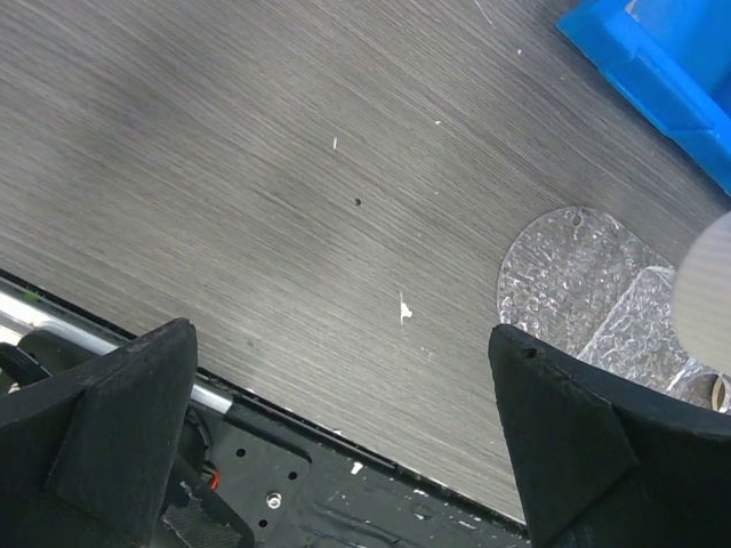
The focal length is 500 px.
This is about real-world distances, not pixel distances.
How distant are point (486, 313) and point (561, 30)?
19.0 centimetres

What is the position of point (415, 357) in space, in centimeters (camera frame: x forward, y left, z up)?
(35.2, -3.5, -6.0)

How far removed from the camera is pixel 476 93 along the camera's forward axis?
32.9 cm

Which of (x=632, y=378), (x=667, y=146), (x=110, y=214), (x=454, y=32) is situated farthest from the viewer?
(x=632, y=378)

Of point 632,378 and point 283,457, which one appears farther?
point 632,378

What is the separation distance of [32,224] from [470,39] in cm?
29.3

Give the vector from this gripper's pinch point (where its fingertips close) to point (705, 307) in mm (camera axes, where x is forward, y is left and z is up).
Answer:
(80, -163, 3)

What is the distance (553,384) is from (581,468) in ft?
0.058

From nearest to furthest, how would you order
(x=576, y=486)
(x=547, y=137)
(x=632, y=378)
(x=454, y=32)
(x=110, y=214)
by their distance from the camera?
(x=576, y=486) → (x=110, y=214) → (x=454, y=32) → (x=547, y=137) → (x=632, y=378)

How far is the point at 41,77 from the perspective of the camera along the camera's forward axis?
0.269 m

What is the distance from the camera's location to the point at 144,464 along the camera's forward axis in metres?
0.109

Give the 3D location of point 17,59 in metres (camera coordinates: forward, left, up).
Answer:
(0.265, 0.193, 0.119)

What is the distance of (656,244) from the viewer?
0.382m

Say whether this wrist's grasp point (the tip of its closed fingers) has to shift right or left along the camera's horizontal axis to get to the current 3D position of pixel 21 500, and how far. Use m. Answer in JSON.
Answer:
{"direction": "left", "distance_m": 0.042}

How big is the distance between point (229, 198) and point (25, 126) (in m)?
0.119

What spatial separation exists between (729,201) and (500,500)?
0.969 ft

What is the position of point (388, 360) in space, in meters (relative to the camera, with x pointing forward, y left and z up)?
(0.348, -0.016, -0.061)

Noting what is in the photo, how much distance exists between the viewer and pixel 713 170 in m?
0.347

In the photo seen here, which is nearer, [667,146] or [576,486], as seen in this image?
[576,486]

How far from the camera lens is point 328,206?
319mm

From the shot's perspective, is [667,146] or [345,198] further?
[667,146]

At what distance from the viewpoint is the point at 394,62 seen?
1.026ft

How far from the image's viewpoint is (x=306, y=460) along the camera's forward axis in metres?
0.337

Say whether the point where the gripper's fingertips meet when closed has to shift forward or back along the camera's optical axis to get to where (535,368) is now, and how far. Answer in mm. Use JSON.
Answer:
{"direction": "back", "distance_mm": 35}

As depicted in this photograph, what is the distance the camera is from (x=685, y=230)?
0.386m

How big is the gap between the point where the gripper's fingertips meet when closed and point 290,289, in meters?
0.179
